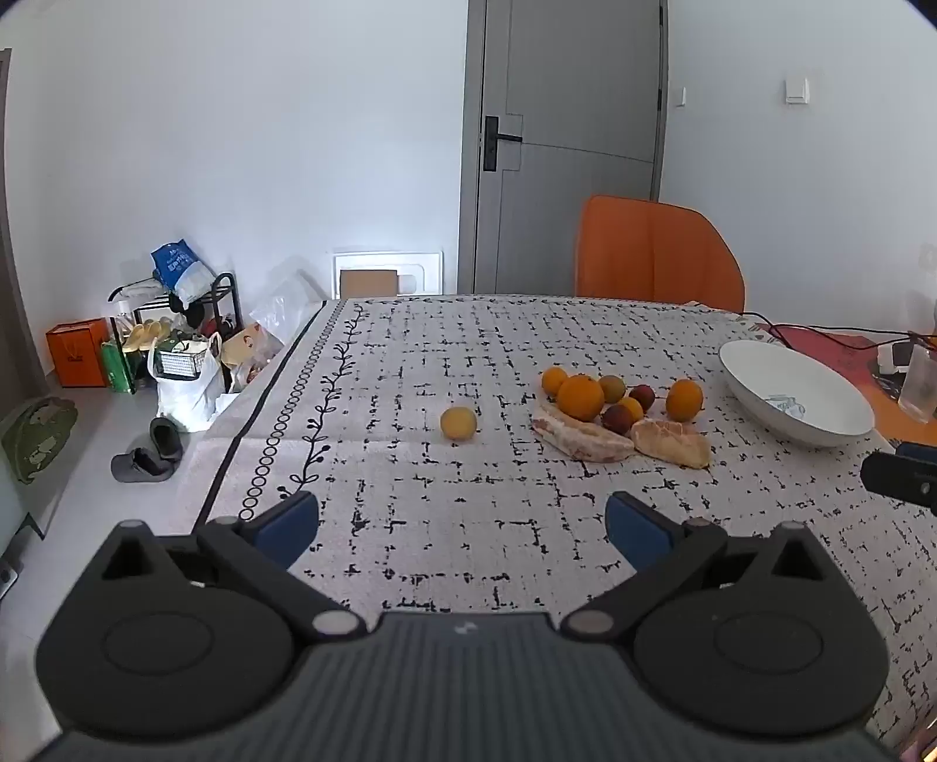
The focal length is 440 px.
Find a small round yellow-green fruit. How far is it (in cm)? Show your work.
Position in the image: (460, 424)
Edges: (440, 423), (476, 423)
Size in pixels = 476 - 440 = 36 px
Physical size: about 2.8 cm
Depth = focal length * physical size / size in pixels = 440 * 2.8 / 36 = 34.2 cm
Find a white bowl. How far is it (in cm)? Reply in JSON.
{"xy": [792, 393], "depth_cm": 41.2}
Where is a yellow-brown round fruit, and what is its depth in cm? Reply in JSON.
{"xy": [684, 398], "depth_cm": 35.5}
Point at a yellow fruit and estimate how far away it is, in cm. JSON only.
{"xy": [613, 387], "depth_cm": 38.6}
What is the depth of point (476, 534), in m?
0.254
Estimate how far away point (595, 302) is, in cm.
65.0
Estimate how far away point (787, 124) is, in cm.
84.3
